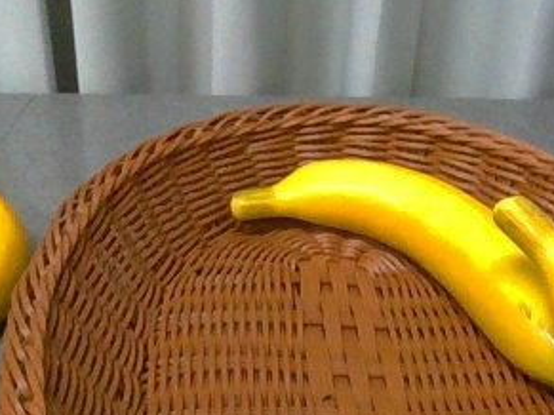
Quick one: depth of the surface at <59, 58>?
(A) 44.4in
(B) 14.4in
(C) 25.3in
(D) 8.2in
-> (C) 25.3in
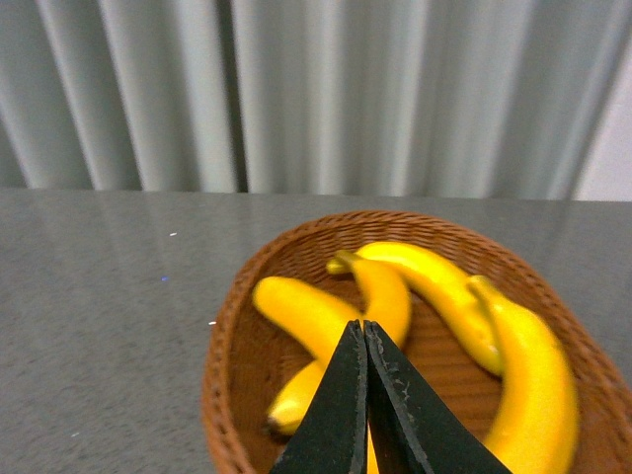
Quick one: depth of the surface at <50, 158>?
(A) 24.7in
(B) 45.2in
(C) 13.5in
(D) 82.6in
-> (A) 24.7in
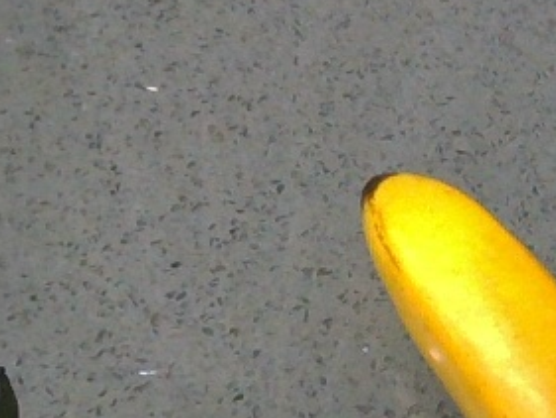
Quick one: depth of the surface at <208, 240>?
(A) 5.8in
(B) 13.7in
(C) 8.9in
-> (C) 8.9in
